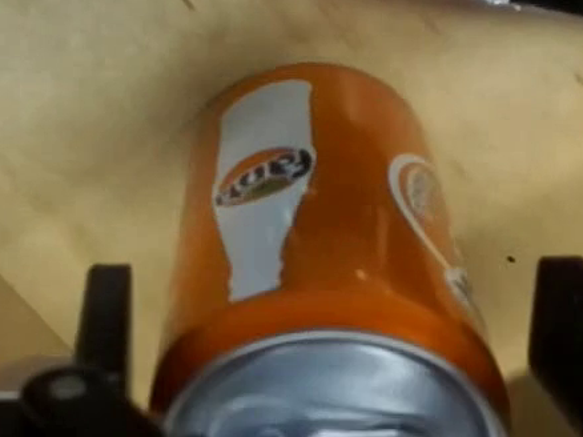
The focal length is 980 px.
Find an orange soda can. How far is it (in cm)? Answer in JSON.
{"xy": [328, 373], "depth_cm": 13.6}
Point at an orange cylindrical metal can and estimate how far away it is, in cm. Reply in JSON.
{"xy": [316, 244], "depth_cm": 14.8}
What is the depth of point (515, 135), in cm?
22.4
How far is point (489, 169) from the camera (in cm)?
22.9
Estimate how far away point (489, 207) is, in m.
0.234
